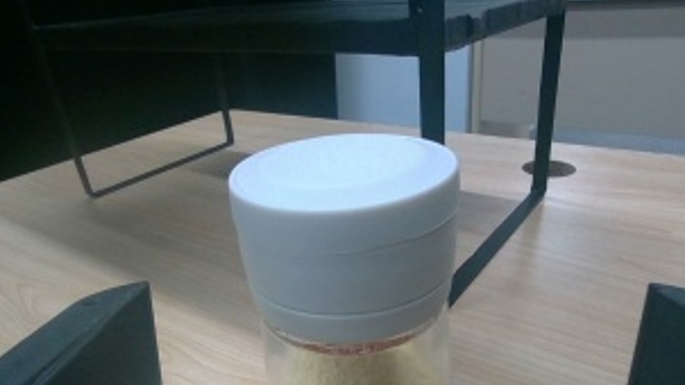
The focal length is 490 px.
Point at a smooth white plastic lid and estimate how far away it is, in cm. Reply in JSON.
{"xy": [343, 198], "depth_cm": 10.8}
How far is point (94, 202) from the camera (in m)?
0.51
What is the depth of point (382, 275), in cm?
11.3
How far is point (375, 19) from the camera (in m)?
0.24
